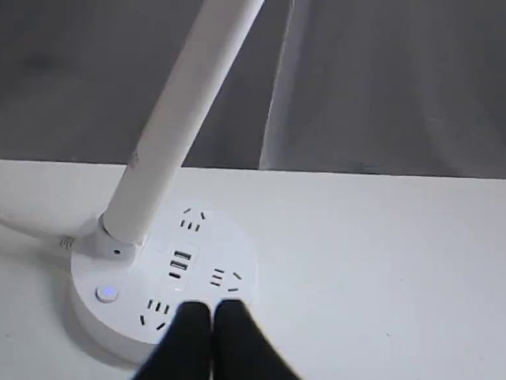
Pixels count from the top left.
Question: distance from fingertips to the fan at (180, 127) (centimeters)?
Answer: About 20.4 cm

